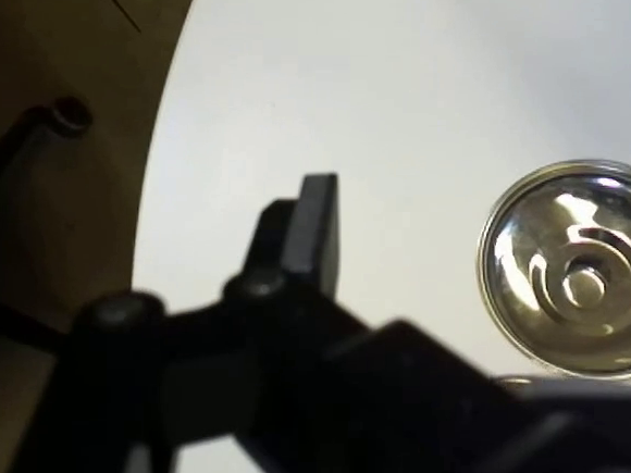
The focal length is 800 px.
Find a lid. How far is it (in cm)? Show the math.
Position in the image: (598, 275)
Edge pixels: (589, 376), (603, 160)
Apparent size = √((603 − 589)² + (376 − 160)²) = 216 px
Actual size ≈ 9.4 cm
Depth = focal length × actual size ÷ apparent size = 800 × 9.4 ÷ 216 = 34.8 cm
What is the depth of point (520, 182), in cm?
33.6
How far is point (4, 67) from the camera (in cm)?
138.5
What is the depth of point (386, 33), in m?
0.344
